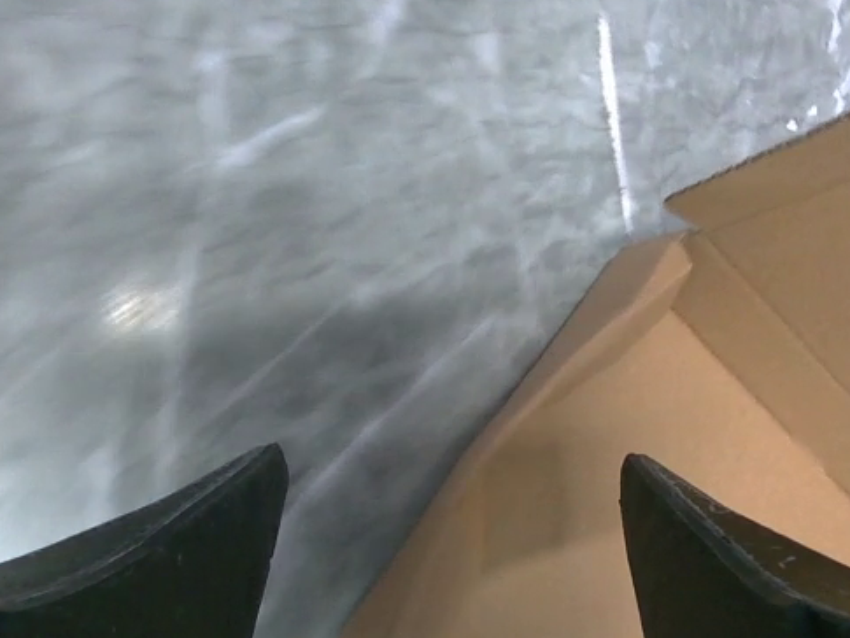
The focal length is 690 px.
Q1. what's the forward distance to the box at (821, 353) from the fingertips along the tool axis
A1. About 1.7 inches.

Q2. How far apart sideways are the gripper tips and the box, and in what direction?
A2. 3.9 inches to the right.

